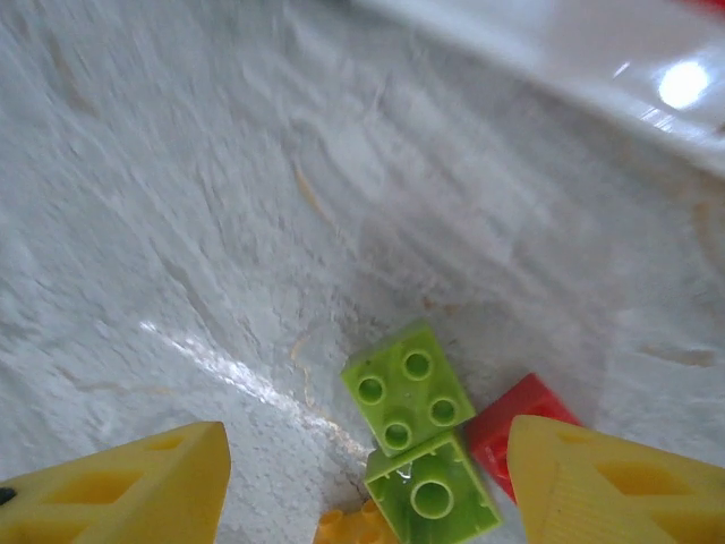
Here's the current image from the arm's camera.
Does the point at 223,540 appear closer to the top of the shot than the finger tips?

No

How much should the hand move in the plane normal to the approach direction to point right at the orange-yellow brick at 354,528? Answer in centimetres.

0.4 cm to the left, 6.8 cm down

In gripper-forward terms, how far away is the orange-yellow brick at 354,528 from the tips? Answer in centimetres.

About 2.7 cm

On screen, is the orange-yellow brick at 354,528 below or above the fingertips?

Below

